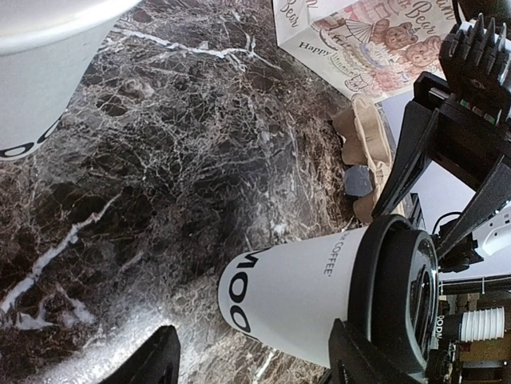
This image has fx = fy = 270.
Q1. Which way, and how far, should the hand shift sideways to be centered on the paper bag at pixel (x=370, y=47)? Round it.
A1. right by 14 cm

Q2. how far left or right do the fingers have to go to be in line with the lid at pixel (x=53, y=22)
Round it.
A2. left by 4 cm

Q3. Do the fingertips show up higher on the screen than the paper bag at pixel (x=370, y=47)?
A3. no

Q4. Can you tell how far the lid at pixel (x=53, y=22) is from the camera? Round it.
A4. approximately 3 cm

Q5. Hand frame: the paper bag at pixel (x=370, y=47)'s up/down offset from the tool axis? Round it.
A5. up by 13 cm

